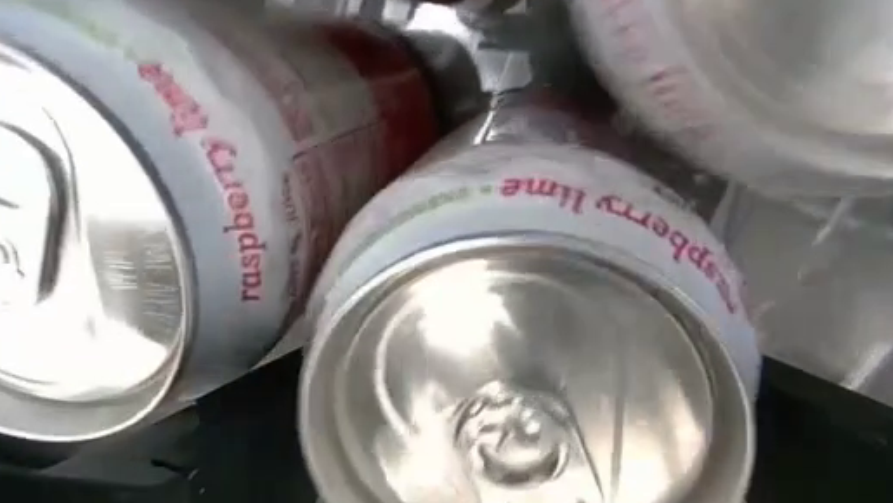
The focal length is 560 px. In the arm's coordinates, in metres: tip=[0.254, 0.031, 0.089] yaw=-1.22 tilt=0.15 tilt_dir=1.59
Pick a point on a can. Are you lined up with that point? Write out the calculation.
Can: at (529, 384)
Going straight down, the gripper lands at: (527, 368)
Gap right in the picture ≈ 0.002 m
Gap up in the picture ≈ 0.016 m, after correcting for the viewing angle (in raw pixels, the point is below the landing spot)
Picture right, in the arm's axes = (cos(yaw), sin(yaw)) = (cos(-1.22), sin(-1.22)) = (0.344, -0.939)
Picture up, in the arm's axes = (-sin(yaw), cos(yaw)) = (0.939, 0.344)
Move = gap right × picture right + gap up × picture up = 0.002 × (0.344, -0.939) + 0.016 × (0.939, 0.344) = (0.016, 0.004) m
New position = tip + move = (0.254, 0.031) + (0.016, 0.004) = (0.270, 0.035) m
Length of the move = √(0.016² + 0.004²) = 0.016 m
Lined up (within 0.02 m)? 0.016 < 0.02, so yes
